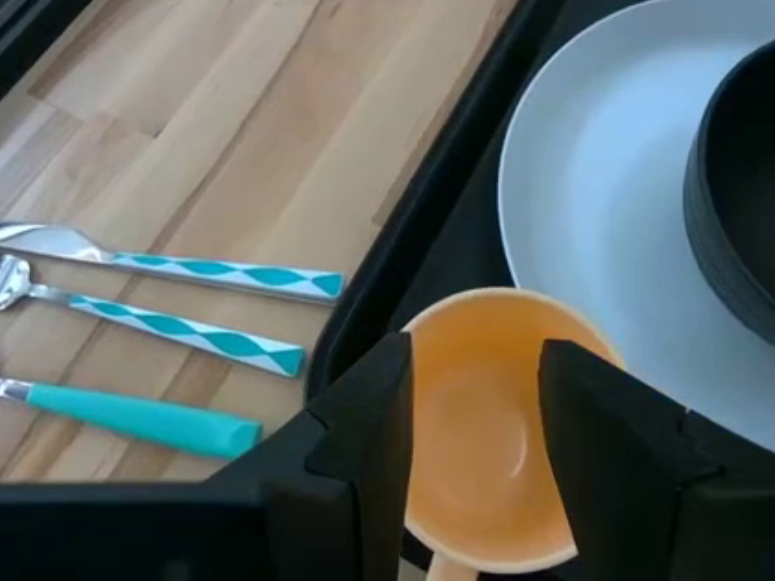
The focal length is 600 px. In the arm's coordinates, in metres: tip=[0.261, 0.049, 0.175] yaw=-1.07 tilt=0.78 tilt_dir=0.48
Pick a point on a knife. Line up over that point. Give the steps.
Knife: at (34, 238)
Where the gripper would land: (441, 458)
Error right in the image ≈ -0.210 m
Error up in the image ≈ 0.108 m
Image right, in the arm's axes = (cos(yaw), sin(yaw)) = (cos(-1.07), sin(-1.07)) = (0.480, -0.877)
Image up, in the arm's axes = (-sin(yaw), cos(yaw)) = (0.877, 0.480)
Move = error right · image right + error up · image up = -0.210 · (0.480, -0.877) + 0.108 · (0.877, 0.480) = (-0.006, 0.236) m
Goal = tip + move = (0.261, 0.049) + (-0.006, 0.236) = (0.255, 0.285) m
Length of the move = √((-0.006)² + 0.236²) = 0.236 m
Lined up before the move (within 0.02 m)? 0.236 ≥ 0.02, so no
